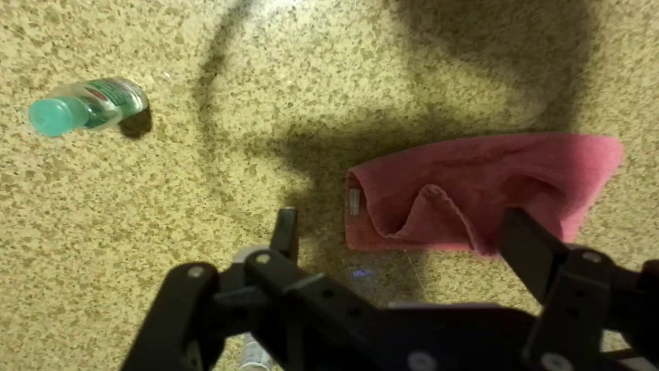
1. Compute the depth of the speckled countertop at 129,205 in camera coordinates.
372 mm
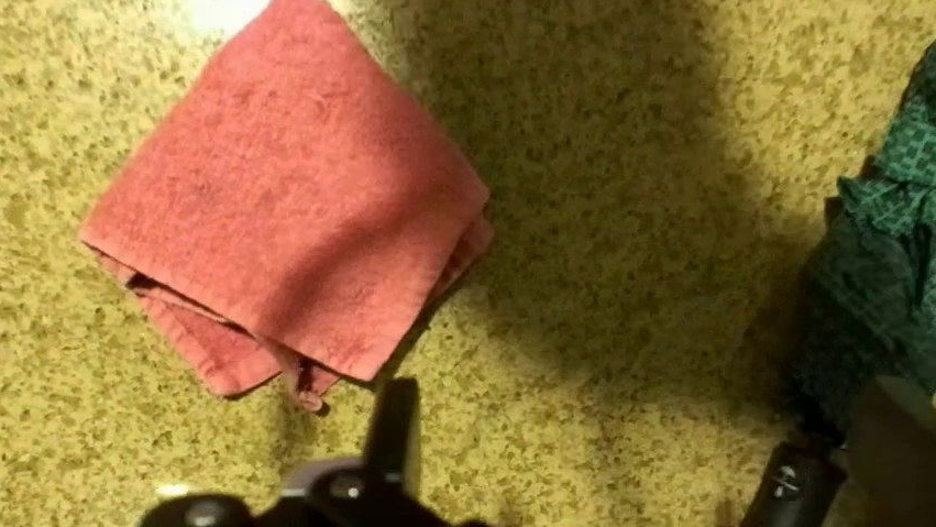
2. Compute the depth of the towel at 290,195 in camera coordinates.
345 mm
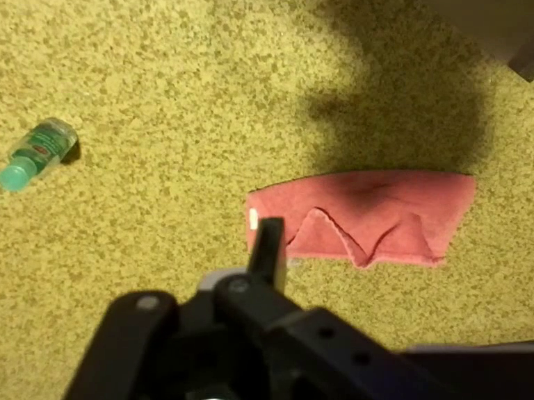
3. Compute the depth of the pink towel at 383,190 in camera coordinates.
616 mm
